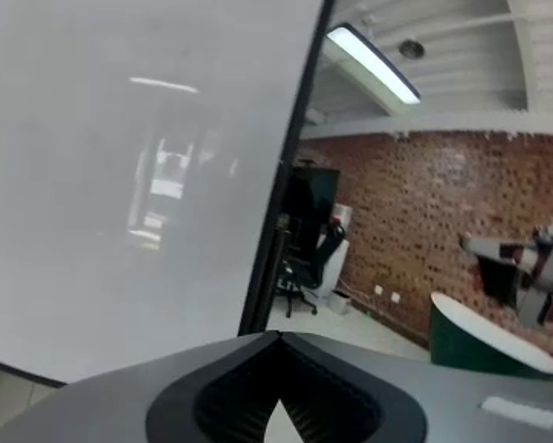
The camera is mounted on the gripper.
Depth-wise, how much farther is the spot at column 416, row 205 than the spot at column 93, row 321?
211 centimetres
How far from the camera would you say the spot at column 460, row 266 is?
188 centimetres
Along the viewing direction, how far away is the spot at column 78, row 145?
21 centimetres
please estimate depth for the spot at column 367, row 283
271 centimetres
